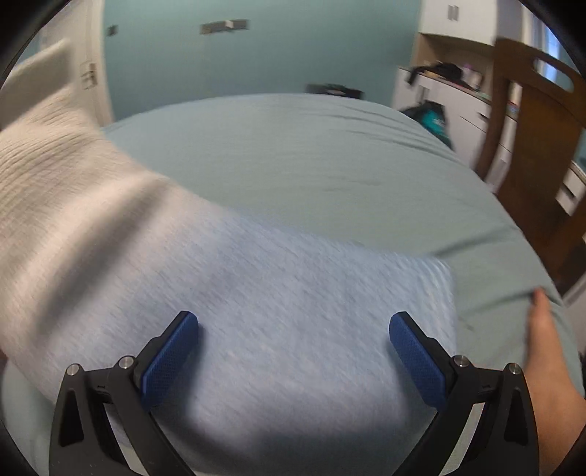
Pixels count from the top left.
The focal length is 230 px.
**Question:** Estimate the real-world distance between the surface at column 332, row 62 and the surface at column 366, row 93. Report lengths in m. Format: JSON
**Answer:** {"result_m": 0.38}

**Question:** Estimate the real-world distance between the surface at column 463, row 125 and the surface at column 390, row 94. Report lengths in m. Format: JSON
**Answer:** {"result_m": 0.78}

**Question:** Estimate the real-world distance between the surface at column 449, row 111 and the surface at column 152, row 105. Report lengths in m. Format: JSON
**Answer:** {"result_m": 2.16}

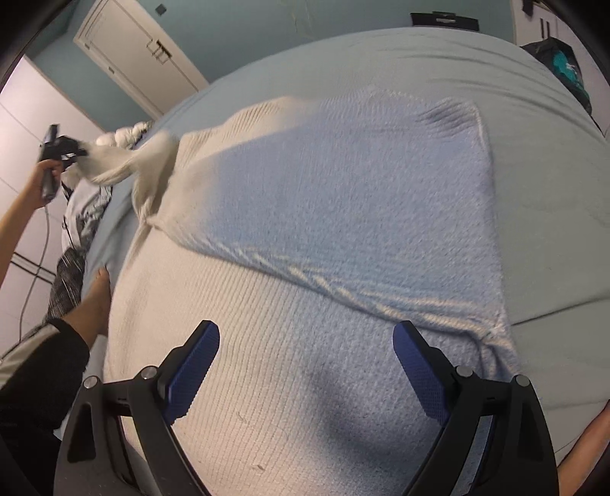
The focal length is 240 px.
**Question:** Estimate the real-world distance between the surface at column 214, row 132 and the surface at column 331, row 260. Report lengths in m. Format: JSON
**Answer:** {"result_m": 0.38}

**Question:** Estimate the real-world distance between the surface at column 229, row 276 and the surface at column 330, row 236. Report lengths in m. Format: JSON
**Answer:** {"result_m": 0.12}

**Question:** Estimate the real-world distance between the surface at column 243, row 114 and the surface at column 141, row 139. Report lengths in m. Format: JSON
**Answer:** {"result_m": 0.73}

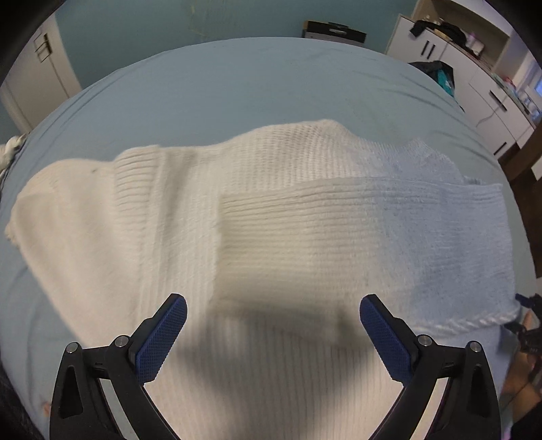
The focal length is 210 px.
**Question:** Estimate the real-world distance between the surface at column 145, row 111 and the surface at column 204, row 125. Report lengths in m. Format: JSON
**Answer:** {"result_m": 0.13}

**Question:** Estimate the real-world distance between the blue bed at column 237, row 85 and the knit sweater at column 271, row 217. Report lengths in m. Format: JSON
**Answer:** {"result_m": 0.27}

**Question:** Estimate the real-world distance between the surface at column 151, row 385 and the surface at column 126, row 141. Report lengths in m. Format: JSON
**Answer:** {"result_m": 0.31}

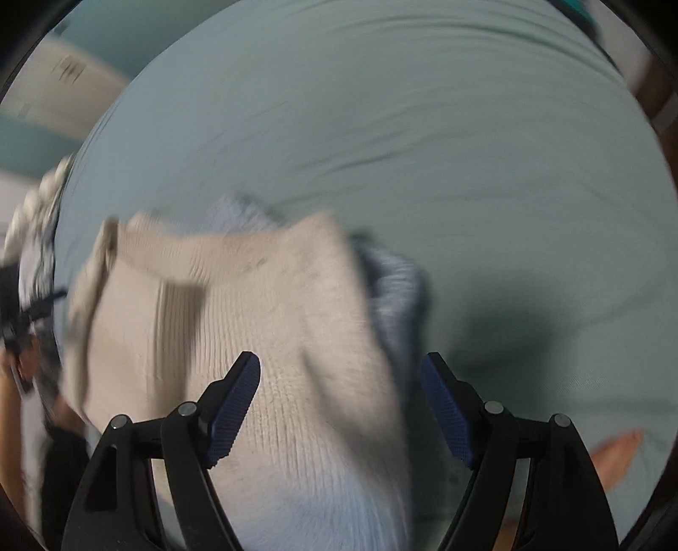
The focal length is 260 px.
**Question:** Estimate the real-world distance between the surface at column 470, row 349 and the surface at column 512, row 282. Report lengths in m. Format: JSON
**Answer:** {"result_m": 0.06}

**Question:** Estimate the real-world distance between the surface at column 486, row 325 and the surface at column 498, row 418. Report lengths in m. Format: JSON
**Answer:** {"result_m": 0.12}

**Question:** Estimate the real-world distance between the surface at column 227, row 283 and the surface at column 165, row 382. Report lengths in m. Format: JSON
**Answer:** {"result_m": 0.17}

